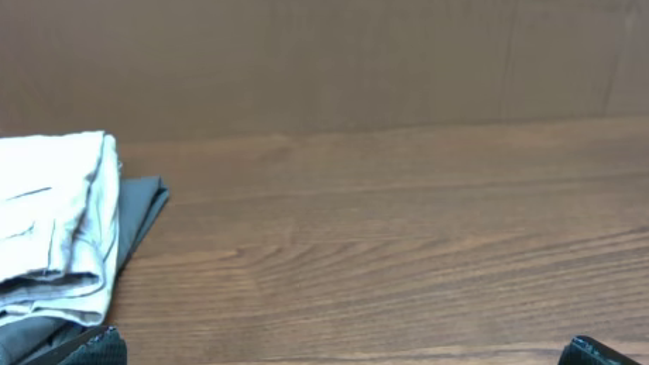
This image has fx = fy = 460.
### Seen from the camera, which is farther off, the brown wall at [344, 21] or the spot at pixel [442, 262]? Format: JSON
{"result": "brown wall at [344, 21]"}

### please estimate depth for the spot at pixel [233, 143]
Report lengths in m. Format: JSON
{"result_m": 0.600}

### In three-dimensional space, how far apart are the brown wall at [344, 21] and the spot at pixel [519, 361]? Report lengths in m. Format: JSON
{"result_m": 0.410}

### Measure how far the spot at pixel [442, 262] and the spot at pixel [233, 143] are from each other. Report lengths in m. Format: JSON
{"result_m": 0.336}

### Taking depth into account, what's the distance between the spot at pixel [21, 322] and the spot at pixel [30, 141]? Report lengths in m. Format: JSON
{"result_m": 0.233}

### How much more remote from the camera is the spot at pixel [646, 213] than the spot at pixel [555, 305]? Report lengths in m. Format: JSON
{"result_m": 0.086}

